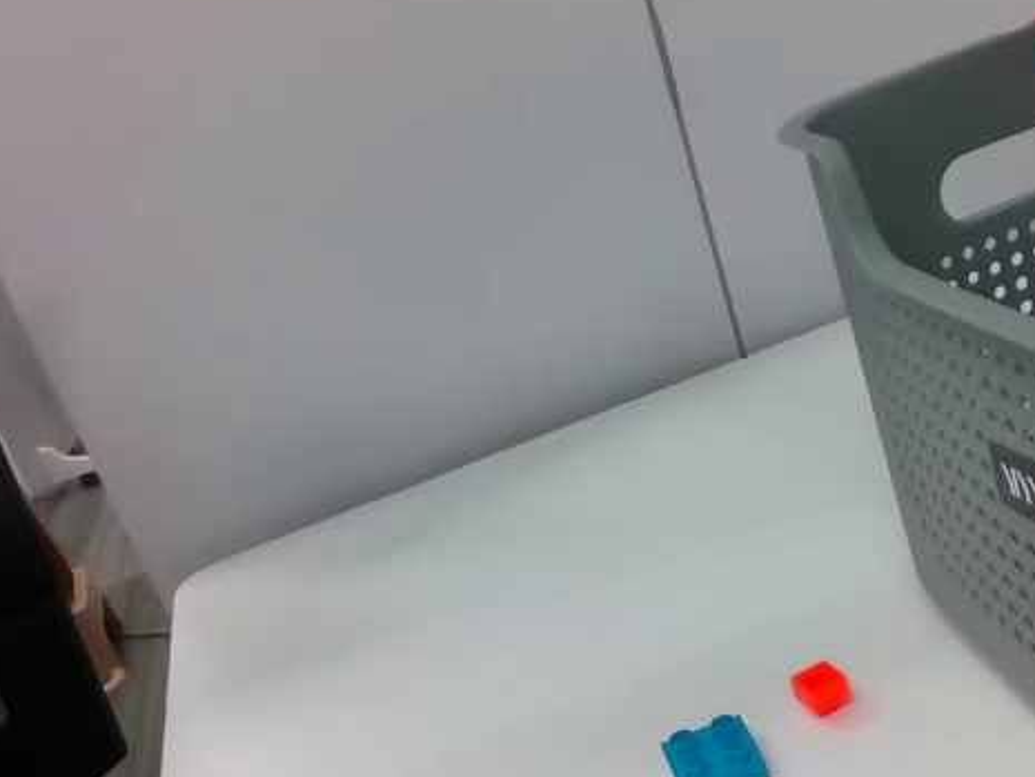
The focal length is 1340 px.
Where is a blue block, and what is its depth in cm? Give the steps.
Location: (717, 760)
Edges: (672, 775), (756, 744)
Size in the image = √((756 − 672)² + (775 − 744)²) = 90 px
Physical size ≈ 3.2 cm
Depth = focal length × physical size ÷ size in the image = 1340 × 3.2 ÷ 90 = 47.6 cm
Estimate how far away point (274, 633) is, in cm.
71.4
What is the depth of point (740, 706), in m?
0.523
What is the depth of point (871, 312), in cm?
46.6
